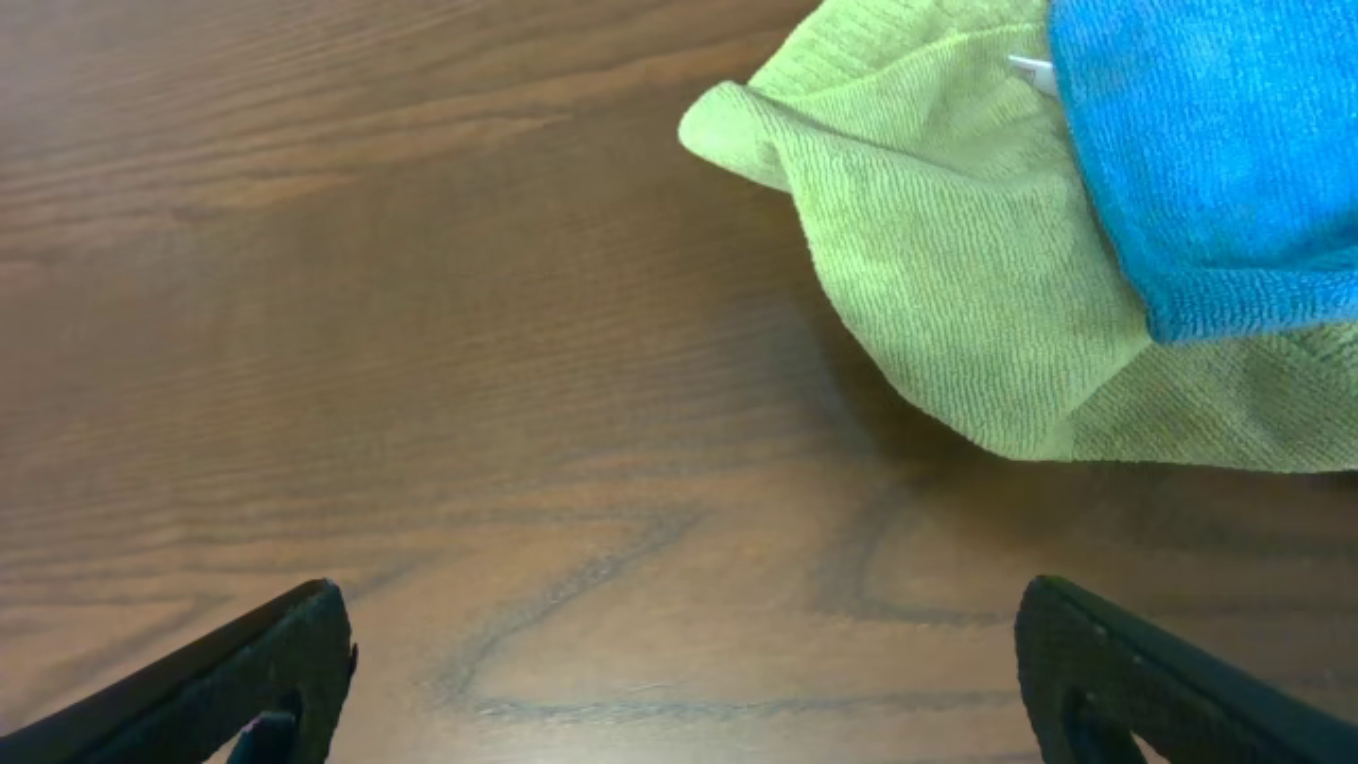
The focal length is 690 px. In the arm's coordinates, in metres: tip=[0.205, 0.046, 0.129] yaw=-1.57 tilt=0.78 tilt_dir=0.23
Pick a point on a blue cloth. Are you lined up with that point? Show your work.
Blue cloth: pixel (1210, 83)
Spot straight below the gripper: (766, 620)
Offset right in the image ≈ 0.135 m
Offset up in the image ≈ 0.145 m
Image right, in the arm's axes = (cos(yaw), sin(yaw)) = (cos(-1.57), sin(-1.57)) = (0.001, -1.000)
Image up, in the arm's axes = (-sin(yaw), cos(yaw)) = (1.000, 0.001)
Move = offset right · image right + offset up · image up = 0.135 · (0.001, -1.000) + 0.145 · (1.000, 0.001) = (0.145, -0.135) m
New position = tip + move = (0.205, 0.046) + (0.145, -0.135) = (0.350, -0.089) m
Distance to move = √(0.145² + (-0.135)²) = 0.198 m
Lined up (within 0.02 m)? 0.198 ≥ 0.02, so no
